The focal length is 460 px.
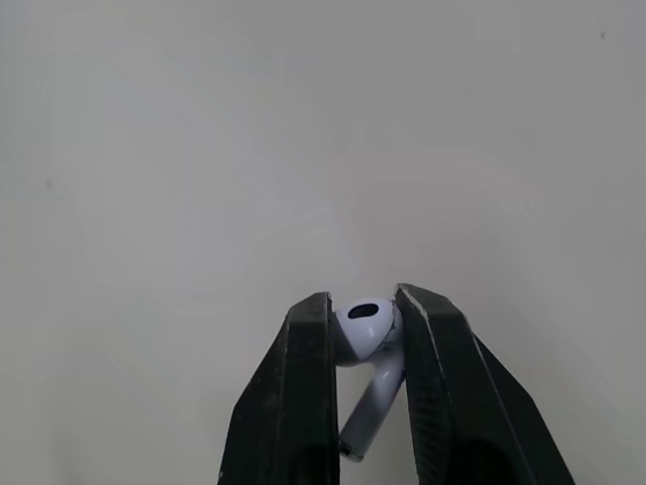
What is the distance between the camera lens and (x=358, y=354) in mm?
87

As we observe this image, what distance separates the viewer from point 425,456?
2.84 inches

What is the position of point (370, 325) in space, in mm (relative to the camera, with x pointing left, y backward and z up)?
(-9, -88, -16)

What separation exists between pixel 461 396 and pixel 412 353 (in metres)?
0.018

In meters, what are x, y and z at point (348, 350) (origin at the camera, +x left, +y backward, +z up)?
(-0.005, -0.087, -0.021)

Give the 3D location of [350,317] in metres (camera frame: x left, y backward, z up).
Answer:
(-0.006, -0.090, -0.015)

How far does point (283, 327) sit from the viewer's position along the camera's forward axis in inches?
3.07

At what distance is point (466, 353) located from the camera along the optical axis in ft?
0.230

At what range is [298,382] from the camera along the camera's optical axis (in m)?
0.067

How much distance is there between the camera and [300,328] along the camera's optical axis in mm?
76

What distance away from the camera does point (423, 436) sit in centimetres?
7.2

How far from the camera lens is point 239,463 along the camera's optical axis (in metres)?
0.061

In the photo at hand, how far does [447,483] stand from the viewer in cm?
6.3
